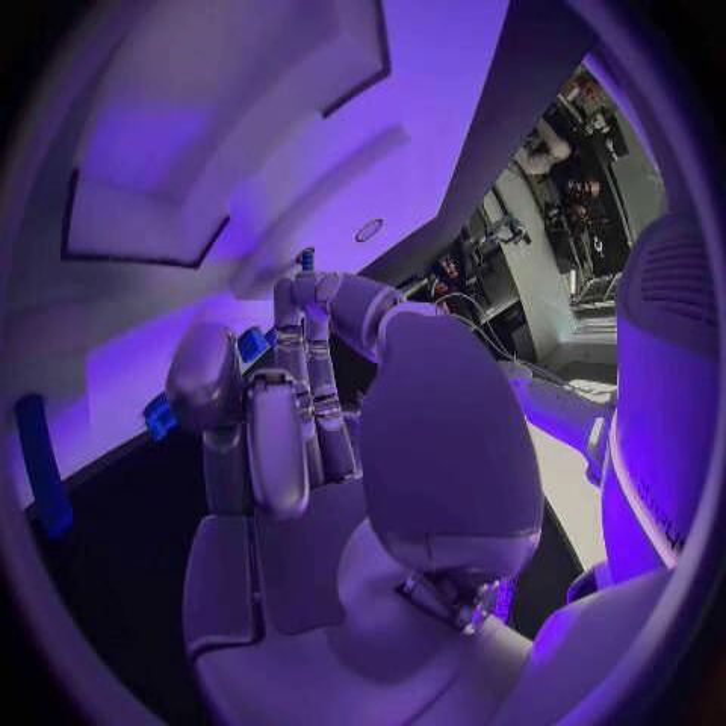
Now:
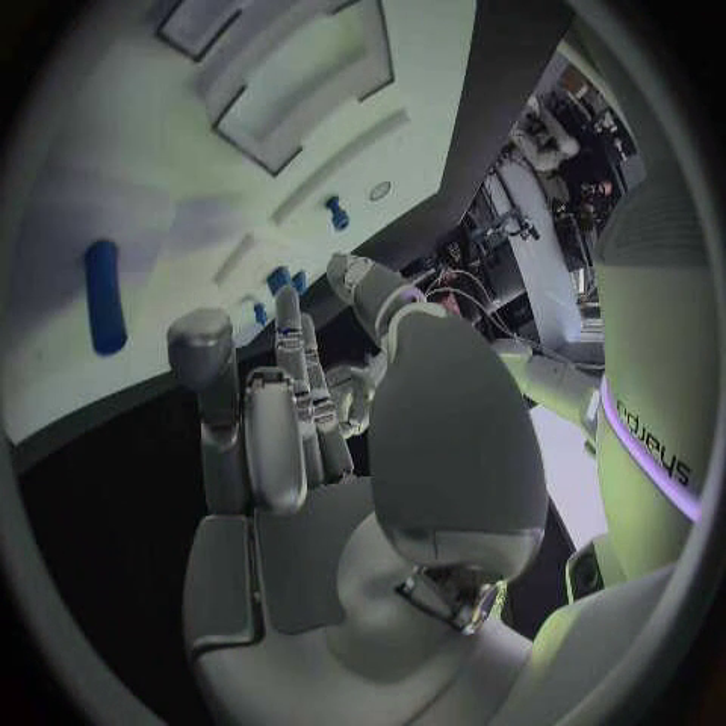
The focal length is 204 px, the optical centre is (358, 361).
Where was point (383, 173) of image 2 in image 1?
[372, 208]
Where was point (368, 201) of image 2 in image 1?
[354, 244]
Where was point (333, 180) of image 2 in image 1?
[302, 232]
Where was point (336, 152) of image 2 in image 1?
[302, 193]
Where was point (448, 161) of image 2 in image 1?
[451, 183]
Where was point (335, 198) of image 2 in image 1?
[309, 250]
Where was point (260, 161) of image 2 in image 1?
[161, 262]
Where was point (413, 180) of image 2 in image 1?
[410, 210]
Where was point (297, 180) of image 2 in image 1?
[250, 240]
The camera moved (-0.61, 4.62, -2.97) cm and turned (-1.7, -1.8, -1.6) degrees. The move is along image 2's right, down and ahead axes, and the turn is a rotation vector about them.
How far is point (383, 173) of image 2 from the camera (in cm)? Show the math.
In image 1: (372, 208)
Lens distortion: too large to triangulate
Depth: about 14.2 cm
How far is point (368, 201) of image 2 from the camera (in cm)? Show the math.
In image 1: (354, 244)
Lens distortion: too large to triangulate
Depth: about 17.3 cm
